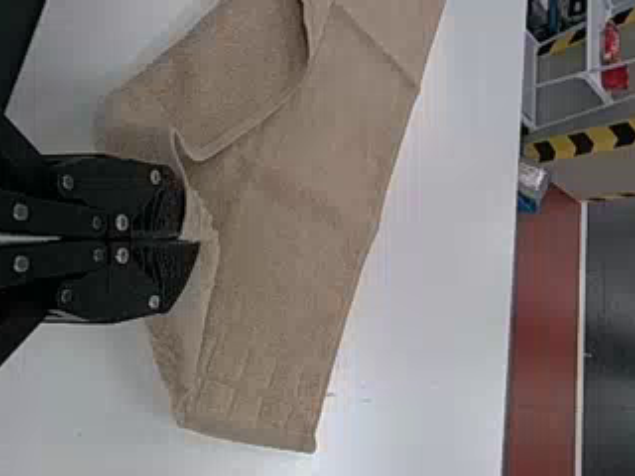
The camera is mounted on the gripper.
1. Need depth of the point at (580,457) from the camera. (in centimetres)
252.7 centimeters
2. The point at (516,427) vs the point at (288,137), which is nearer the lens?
The point at (288,137)
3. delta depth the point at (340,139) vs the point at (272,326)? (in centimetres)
6.3 centimeters
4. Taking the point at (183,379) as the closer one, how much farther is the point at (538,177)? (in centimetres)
181.8 centimeters
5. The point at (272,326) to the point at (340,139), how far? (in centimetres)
19.2 centimeters
